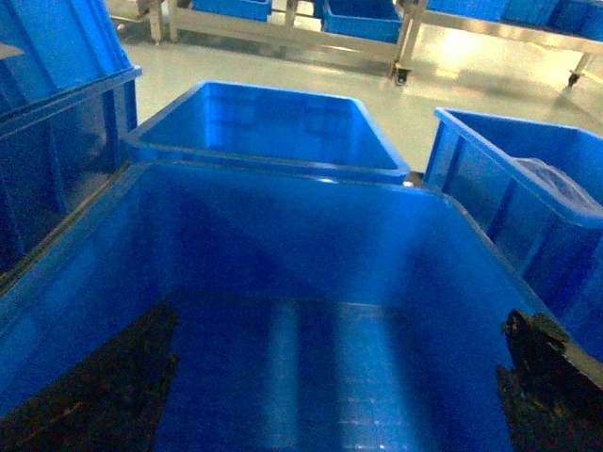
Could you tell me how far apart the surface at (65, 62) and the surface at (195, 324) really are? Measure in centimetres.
41.4

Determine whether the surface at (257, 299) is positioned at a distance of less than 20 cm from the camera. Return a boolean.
False

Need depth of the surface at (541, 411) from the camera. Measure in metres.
0.081

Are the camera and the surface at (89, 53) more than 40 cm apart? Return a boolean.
True

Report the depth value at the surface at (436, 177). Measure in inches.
30.6

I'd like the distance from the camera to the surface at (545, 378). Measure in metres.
0.082

